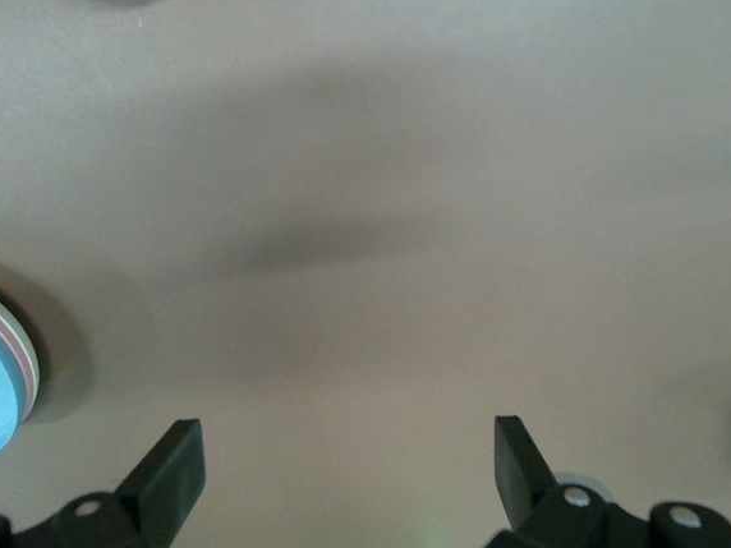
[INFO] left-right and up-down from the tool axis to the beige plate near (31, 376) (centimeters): 31.4 to the left, 9.7 down
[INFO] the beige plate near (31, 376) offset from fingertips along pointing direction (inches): 11.2
